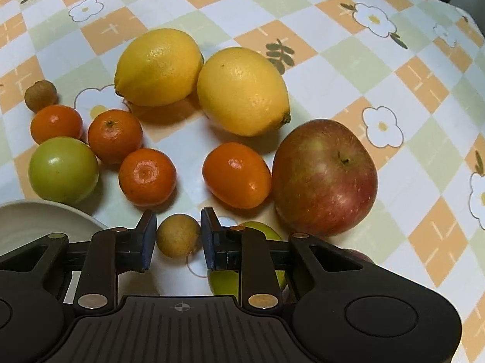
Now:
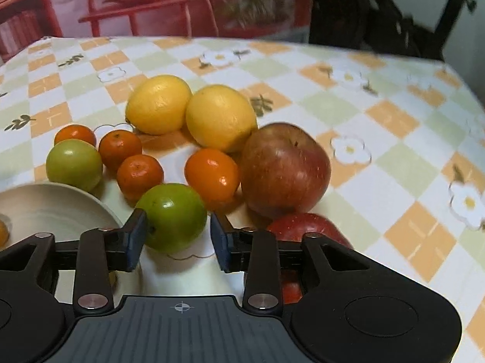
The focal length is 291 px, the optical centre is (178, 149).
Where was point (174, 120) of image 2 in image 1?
[180, 90]
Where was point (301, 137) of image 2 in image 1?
[350, 148]
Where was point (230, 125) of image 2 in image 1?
[259, 111]
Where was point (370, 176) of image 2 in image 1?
[401, 164]
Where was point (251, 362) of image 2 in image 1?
on the gripper
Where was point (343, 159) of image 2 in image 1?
[376, 140]
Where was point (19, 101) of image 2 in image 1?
out of view
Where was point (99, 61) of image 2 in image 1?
out of view
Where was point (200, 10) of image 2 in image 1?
out of view
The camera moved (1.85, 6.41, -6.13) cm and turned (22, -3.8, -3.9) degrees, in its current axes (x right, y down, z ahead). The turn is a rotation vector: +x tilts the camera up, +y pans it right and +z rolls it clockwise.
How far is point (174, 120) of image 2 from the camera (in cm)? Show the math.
In image 1: (180, 90)
Lens distortion: small
Without the rotation = (180, 90) rotated by (-22, 3.8, 3.9) degrees = (200, 204)
Disparity in y = 204 - 120 = 84 px
Pixels from centre = 204 - 149 = 55 px
Depth = (focal length * move down - pixels from centre * move ahead) / disparity = (291 * 6.41 - 55 * (-6.13)) / 84 = (1865.31 - (-337.15)) / 84 = 2202.46 / 84 = 26.2 cm
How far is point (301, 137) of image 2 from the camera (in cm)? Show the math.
In image 1: (350, 148)
Lens distortion: too large to triangulate
Depth by eye ≈ 18.0 cm
